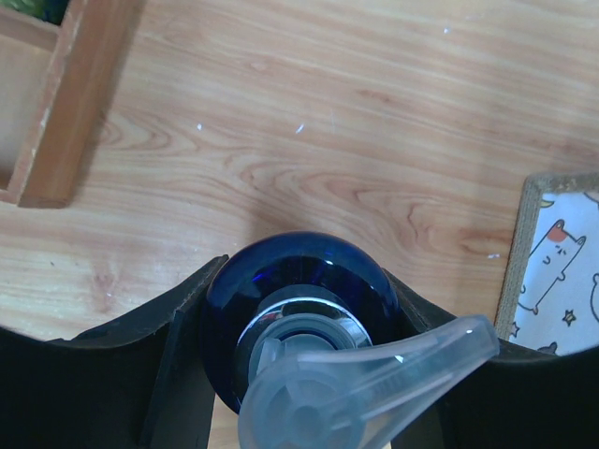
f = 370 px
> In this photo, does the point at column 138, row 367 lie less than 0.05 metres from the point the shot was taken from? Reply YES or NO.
NO
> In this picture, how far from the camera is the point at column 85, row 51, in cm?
about 18.9 centimetres
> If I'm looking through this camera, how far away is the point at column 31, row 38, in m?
about 0.200 metres
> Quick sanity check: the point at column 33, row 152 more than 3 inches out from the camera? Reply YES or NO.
YES
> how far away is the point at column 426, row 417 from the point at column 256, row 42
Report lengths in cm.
about 23.3 centimetres
